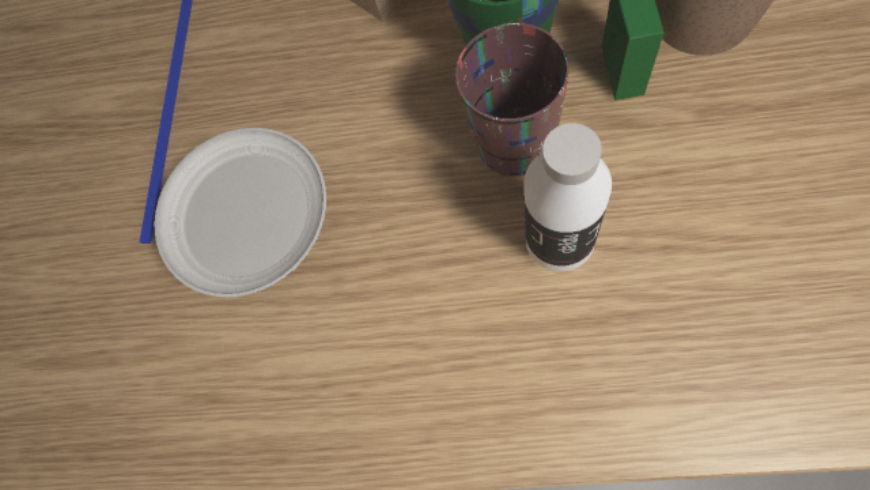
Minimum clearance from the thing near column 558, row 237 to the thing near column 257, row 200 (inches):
6
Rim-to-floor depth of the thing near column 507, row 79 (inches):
4
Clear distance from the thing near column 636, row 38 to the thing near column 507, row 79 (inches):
2
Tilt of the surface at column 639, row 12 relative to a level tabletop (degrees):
0
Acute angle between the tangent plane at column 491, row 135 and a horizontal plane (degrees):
87
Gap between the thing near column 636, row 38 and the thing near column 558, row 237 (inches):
4
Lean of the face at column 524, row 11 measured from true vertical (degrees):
3
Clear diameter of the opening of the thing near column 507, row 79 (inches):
3
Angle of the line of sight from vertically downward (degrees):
20
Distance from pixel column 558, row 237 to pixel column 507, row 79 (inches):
6
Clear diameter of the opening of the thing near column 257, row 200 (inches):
5
